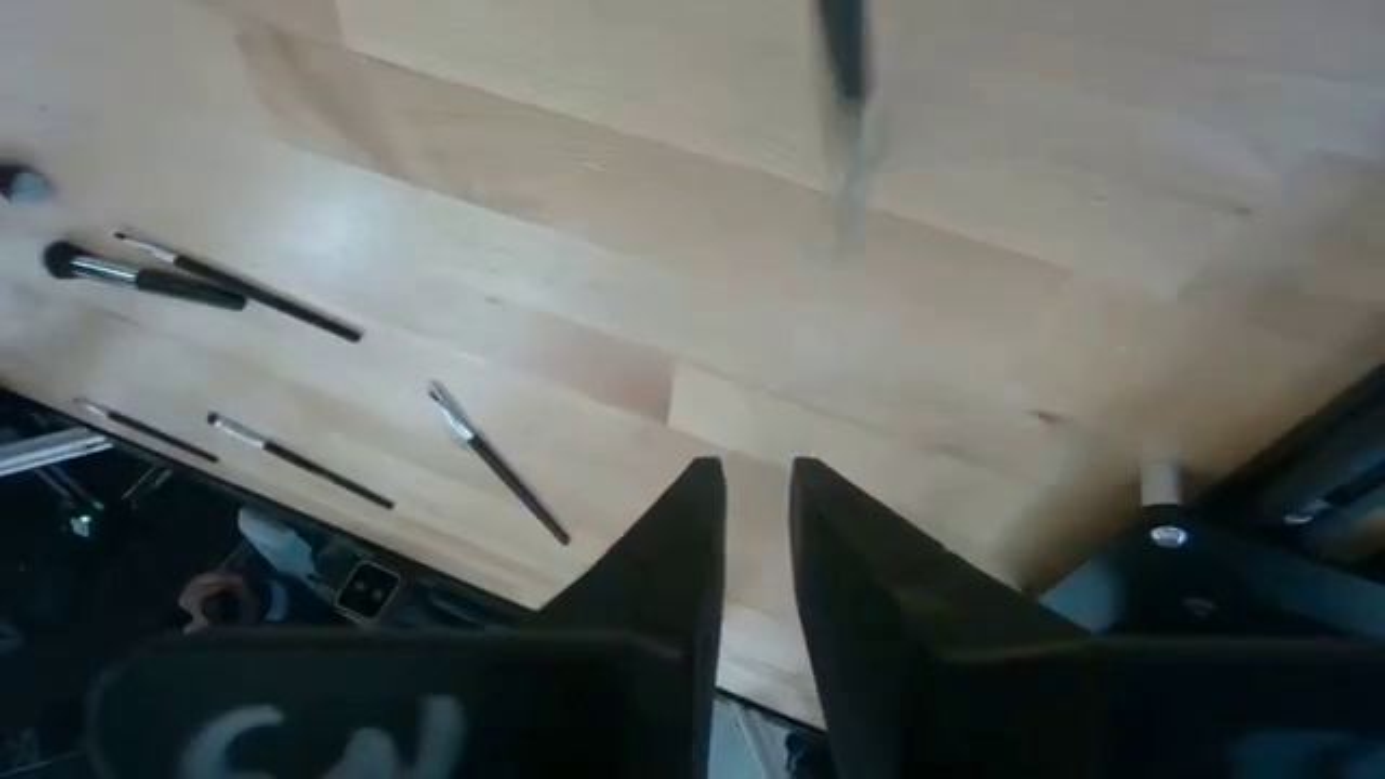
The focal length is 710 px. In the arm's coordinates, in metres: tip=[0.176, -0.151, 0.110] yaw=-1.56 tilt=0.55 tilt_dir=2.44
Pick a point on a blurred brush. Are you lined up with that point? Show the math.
Blurred brush: pixel (842, 98)
Spot straight below the gripper: (892, 173)
Gap right in the picture ≈ -0.016 m
Gap up in the picture ≈ 0.018 m
Picture right, in the arm's axes = (cos(yaw), sin(yaw)) = (cos(-1.56), sin(-1.56)) = (0.011, -1.000)
Picture up, in the arm's axes = (-sin(yaw), cos(yaw)) = (1.000, 0.011)
Move = gap right × picture right + gap up × picture up = -0.016 × (0.011, -1.000) + 0.018 × (1.000, 0.011) = (0.018, 0.016) m
Goal = tip + move = (0.176, -0.151) + (0.018, 0.016) = (0.194, -0.135) m
Length of the move = √(0.018² + 0.016²) = 0.024 m
Lined up (within 0.02 m)? 0.024 ≥ 0.02, so no
